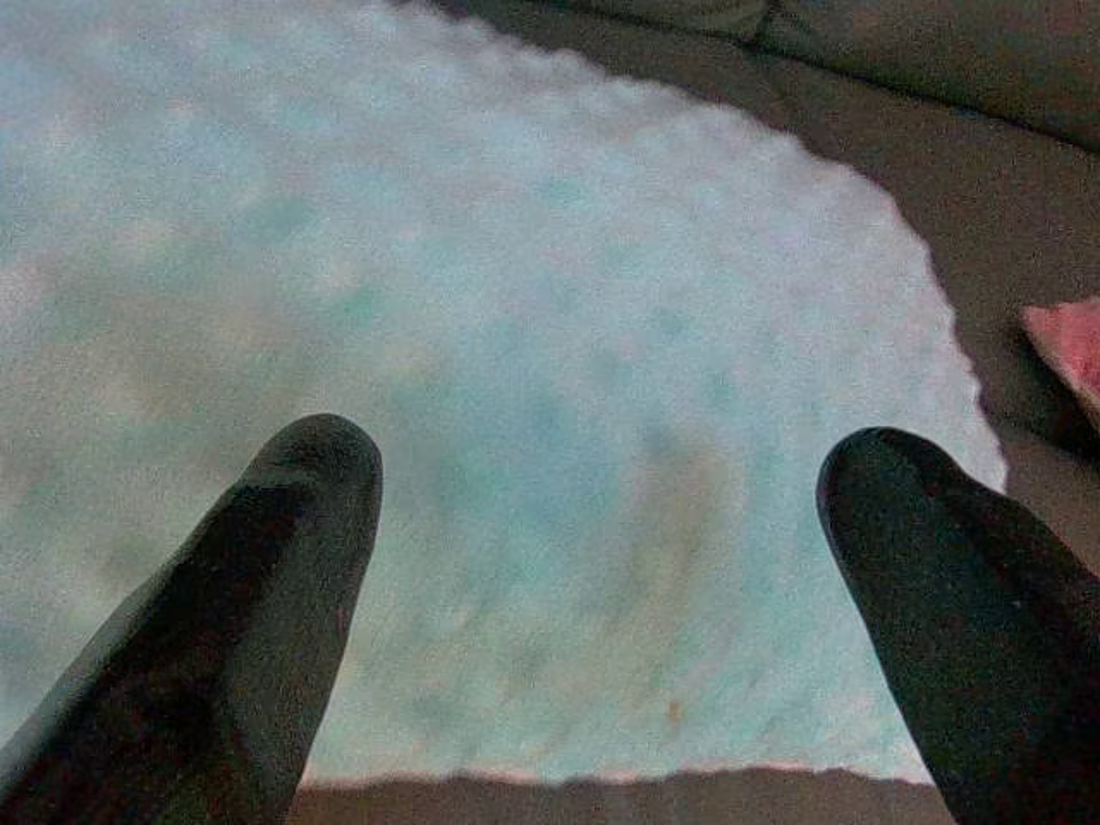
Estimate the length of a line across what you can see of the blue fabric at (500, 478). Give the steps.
Physical span ~ 17.2 cm
Edges: (499, 771), (503, 37)
Apparent span = sqrt((503 - 499)**2 + (771 - 37)**2) = 734 px
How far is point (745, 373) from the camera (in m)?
0.15
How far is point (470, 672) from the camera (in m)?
0.12
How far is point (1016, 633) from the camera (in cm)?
6.4
